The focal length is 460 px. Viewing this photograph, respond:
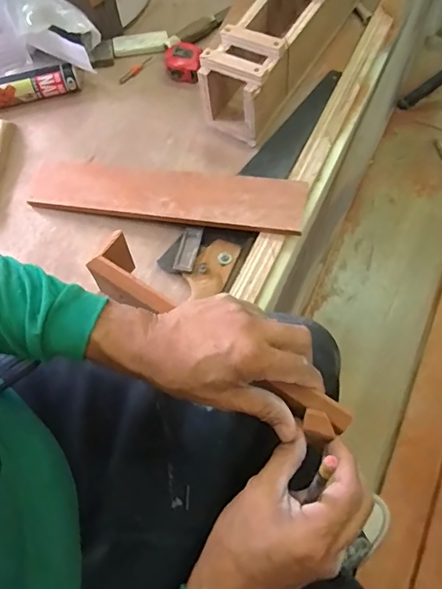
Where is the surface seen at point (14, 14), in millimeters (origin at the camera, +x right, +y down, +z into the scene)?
(-324, -441, 668)

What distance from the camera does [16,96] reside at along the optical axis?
750mm

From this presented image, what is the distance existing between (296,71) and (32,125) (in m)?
0.457

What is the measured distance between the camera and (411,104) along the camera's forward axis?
1160 millimetres

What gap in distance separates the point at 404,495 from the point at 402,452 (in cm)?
7.2

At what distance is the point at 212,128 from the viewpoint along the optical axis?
2.443 ft

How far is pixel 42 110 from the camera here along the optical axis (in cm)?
76.6

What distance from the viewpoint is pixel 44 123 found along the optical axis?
0.759 meters

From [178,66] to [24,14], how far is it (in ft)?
0.847

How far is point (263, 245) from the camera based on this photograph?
642mm

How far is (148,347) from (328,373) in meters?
0.234

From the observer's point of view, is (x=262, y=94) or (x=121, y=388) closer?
(x=121, y=388)

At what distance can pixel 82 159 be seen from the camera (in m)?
0.729

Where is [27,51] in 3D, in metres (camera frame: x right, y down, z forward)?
(-0.336, -0.420, 0.744)

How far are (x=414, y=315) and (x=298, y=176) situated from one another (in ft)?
1.558

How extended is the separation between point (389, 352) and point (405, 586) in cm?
39.2

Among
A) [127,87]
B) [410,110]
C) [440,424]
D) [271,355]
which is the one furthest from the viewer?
[410,110]

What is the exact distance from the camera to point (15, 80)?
29.16 inches

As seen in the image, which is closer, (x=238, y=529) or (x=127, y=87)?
(x=238, y=529)

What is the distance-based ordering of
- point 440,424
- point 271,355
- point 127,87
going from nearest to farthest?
point 271,355, point 127,87, point 440,424

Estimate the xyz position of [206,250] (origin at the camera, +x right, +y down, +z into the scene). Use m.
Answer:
(-0.021, -0.065, 0.670)

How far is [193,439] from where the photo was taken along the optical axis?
1.521ft

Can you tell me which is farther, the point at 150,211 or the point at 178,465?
the point at 150,211
